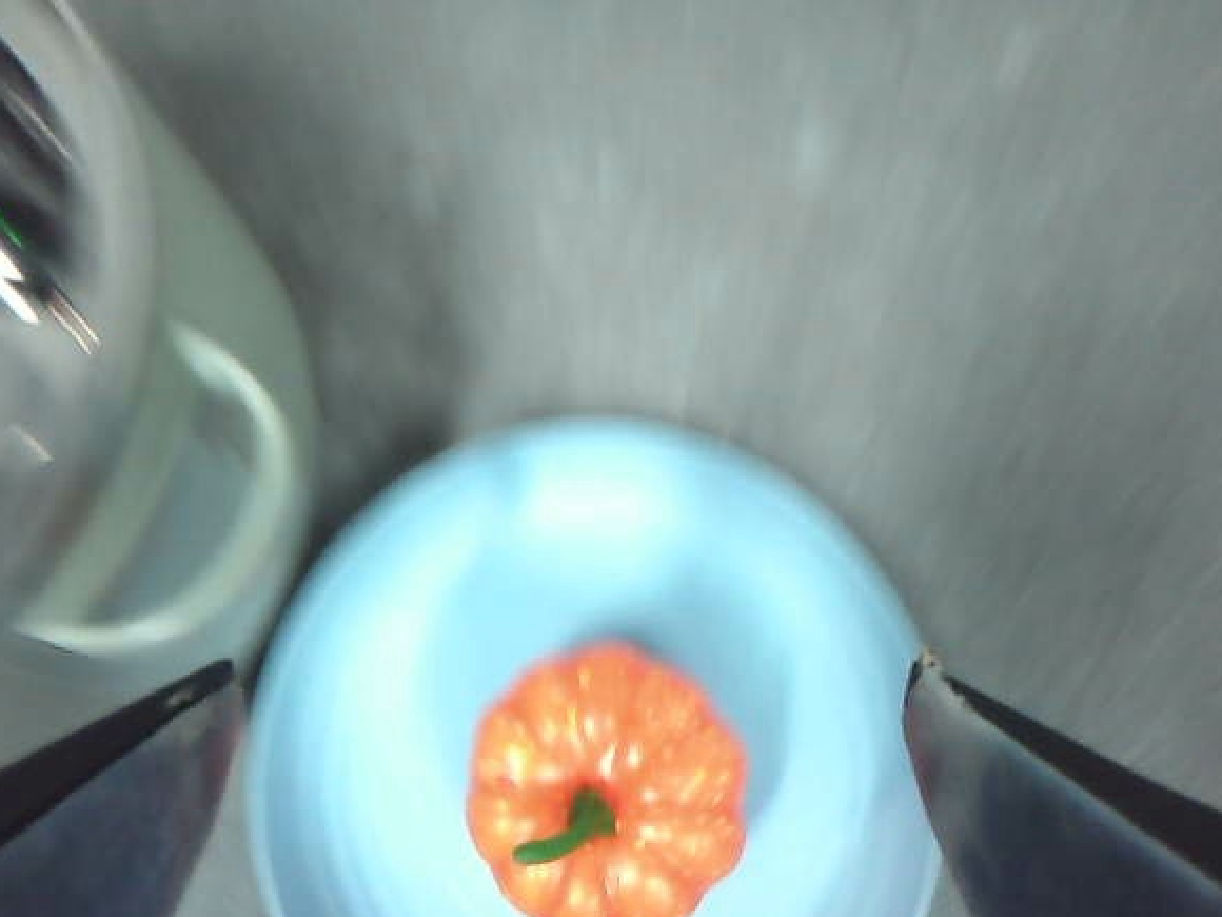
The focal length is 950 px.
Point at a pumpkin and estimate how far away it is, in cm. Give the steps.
Position in the image: (607, 787)
Edge pixels: (470, 788), (744, 788)
Apparent size = 744 - 470 = 274 px
Real size ~ 7.1 cm
Distance = focal length * real size / apparent size = 950 * 7.1 / 274 = 24.6 cm
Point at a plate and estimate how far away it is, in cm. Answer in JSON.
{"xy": [395, 635], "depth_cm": 30.8}
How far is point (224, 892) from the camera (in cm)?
29.7
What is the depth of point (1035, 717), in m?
0.298
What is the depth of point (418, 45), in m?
0.378
